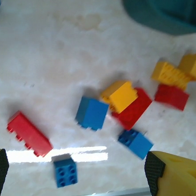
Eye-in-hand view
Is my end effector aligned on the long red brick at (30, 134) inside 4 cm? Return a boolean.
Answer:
false
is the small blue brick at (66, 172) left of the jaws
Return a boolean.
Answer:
true
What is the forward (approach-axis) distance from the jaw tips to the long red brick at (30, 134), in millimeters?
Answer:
104
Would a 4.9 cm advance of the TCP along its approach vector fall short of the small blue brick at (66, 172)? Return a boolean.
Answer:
true
